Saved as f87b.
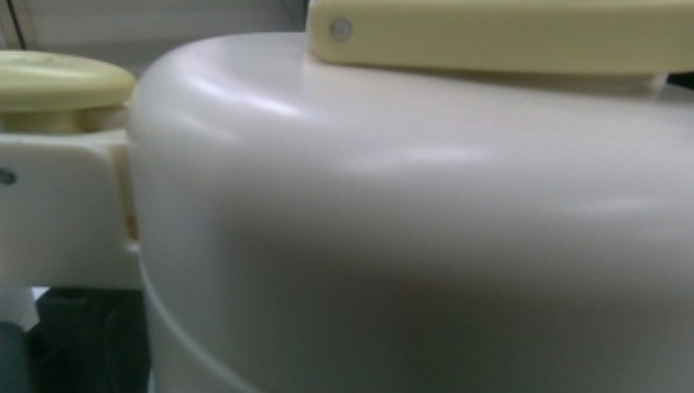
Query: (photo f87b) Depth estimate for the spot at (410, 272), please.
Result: Looks like 49 millimeters.
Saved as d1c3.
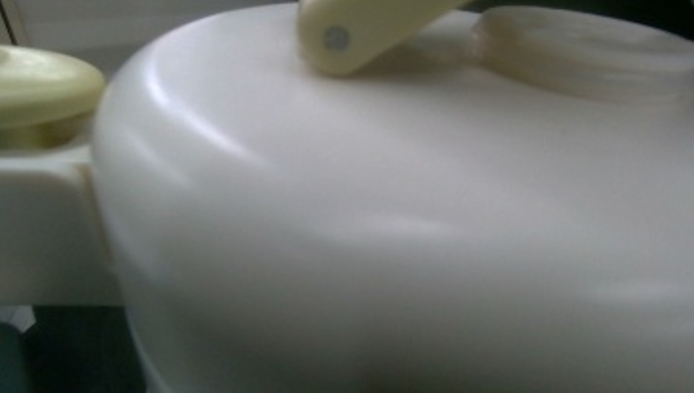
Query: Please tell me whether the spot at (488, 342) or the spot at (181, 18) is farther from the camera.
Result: The farther one is the spot at (181, 18).
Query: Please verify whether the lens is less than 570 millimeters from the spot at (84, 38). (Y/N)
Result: N
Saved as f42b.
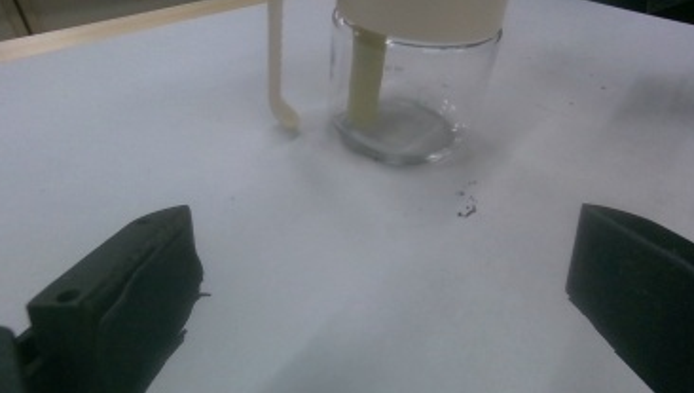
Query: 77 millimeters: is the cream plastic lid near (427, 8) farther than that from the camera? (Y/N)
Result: Y
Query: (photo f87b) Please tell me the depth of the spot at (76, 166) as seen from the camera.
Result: Roughly 62 millimeters.
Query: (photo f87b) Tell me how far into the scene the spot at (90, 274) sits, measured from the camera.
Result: Roughly 68 millimeters from the viewpoint.
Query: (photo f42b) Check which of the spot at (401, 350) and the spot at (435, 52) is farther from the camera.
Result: That would be the spot at (435, 52).
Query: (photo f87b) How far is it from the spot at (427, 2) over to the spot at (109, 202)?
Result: Looks like 58 millimeters.
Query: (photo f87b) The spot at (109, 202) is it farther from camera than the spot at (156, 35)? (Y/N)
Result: N
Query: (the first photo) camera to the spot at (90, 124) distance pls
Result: Close to 66 millimeters.
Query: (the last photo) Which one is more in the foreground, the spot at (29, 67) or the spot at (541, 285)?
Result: The spot at (541, 285), by the look of it.
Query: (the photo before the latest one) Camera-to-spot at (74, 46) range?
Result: Maybe 1121 millimeters.
